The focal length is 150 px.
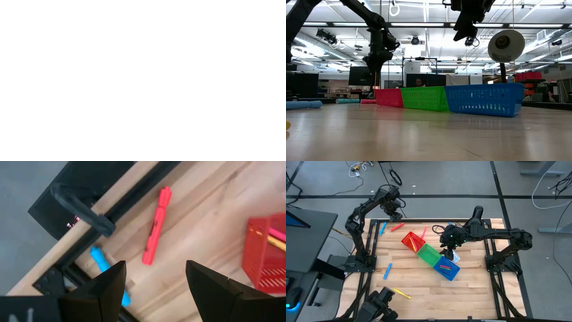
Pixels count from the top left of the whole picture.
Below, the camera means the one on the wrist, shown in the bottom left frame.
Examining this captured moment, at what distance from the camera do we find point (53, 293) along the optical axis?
257 mm

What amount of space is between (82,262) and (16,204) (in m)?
1.208

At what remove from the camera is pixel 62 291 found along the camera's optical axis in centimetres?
25.5

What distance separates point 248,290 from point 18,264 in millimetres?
1617

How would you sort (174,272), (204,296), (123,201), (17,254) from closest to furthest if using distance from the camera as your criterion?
(204,296) < (123,201) < (174,272) < (17,254)

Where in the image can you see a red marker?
(156, 225)

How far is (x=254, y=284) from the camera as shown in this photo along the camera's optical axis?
202 millimetres

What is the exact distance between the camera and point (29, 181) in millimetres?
1014

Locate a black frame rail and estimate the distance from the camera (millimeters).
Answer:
(120, 210), 215 millimeters

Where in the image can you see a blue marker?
(107,268)

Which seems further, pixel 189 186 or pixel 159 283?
pixel 159 283

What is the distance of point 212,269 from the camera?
25.6cm

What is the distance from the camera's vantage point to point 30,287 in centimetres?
27.0

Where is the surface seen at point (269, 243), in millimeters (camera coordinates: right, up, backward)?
(203, -1, -231)

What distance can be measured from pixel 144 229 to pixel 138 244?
0.027m

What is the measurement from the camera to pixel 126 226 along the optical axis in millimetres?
238

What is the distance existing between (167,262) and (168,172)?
0.468 feet

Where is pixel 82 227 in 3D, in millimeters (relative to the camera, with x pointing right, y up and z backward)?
(-100, 25, -234)

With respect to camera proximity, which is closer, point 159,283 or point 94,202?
point 94,202

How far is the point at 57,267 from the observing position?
0.796 ft
